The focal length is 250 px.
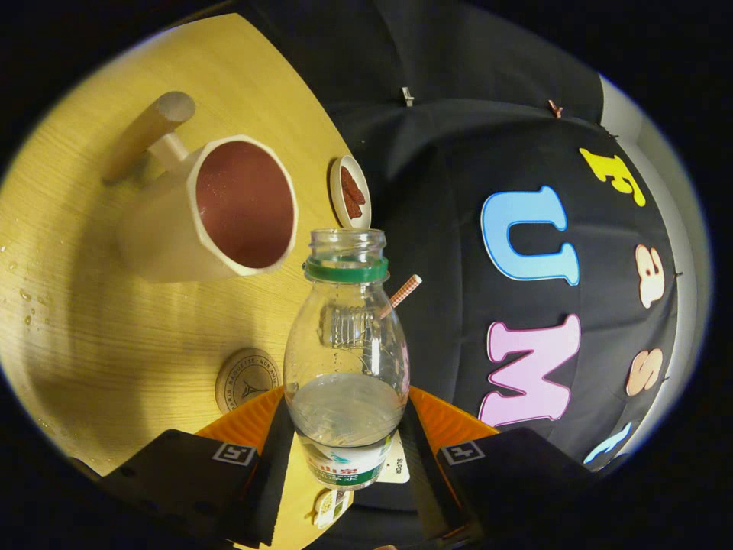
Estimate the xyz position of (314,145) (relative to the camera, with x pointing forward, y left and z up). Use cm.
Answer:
(44.3, 10.2, 30.7)

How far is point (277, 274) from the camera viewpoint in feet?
0.963

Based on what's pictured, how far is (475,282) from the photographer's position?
606 mm

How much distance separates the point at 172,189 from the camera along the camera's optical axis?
0.253ft

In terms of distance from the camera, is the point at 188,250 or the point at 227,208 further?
the point at 227,208

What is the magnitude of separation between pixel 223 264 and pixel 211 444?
8.6 cm

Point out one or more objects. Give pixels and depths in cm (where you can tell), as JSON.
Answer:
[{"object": "clear plastic bottle", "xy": [347, 359]}, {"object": "wooden table", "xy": [106, 329]}, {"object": "small white dish", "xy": [350, 192], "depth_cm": 54.9}, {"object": "checked straw-like stick", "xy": [405, 292], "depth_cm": 31.6}, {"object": "round brown coaster", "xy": [247, 379], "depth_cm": 19.9}, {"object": "cream cup", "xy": [211, 210], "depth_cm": 14.2}]

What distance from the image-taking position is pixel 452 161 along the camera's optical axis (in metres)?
0.730

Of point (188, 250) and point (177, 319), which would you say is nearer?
point (188, 250)

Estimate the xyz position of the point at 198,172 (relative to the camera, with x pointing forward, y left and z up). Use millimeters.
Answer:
(77, 68, 50)

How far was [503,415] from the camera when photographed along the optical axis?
48.5 cm

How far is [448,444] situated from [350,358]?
6.0 cm

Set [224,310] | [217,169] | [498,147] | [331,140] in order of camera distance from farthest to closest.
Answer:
[498,147], [331,140], [224,310], [217,169]

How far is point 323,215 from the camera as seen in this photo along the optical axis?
17.33 inches

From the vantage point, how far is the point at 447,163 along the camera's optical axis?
28.81 inches

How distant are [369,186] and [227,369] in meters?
0.793

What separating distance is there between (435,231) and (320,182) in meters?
0.370

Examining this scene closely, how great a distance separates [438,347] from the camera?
0.586 meters
